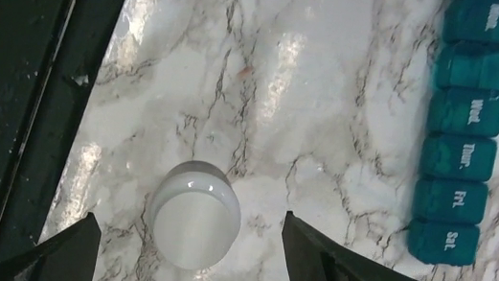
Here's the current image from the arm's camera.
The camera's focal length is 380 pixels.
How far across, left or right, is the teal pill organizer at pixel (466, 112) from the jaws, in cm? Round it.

right 17 cm

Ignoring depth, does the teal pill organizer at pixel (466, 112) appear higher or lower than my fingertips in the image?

higher

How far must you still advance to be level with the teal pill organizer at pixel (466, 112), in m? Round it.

0.10 m

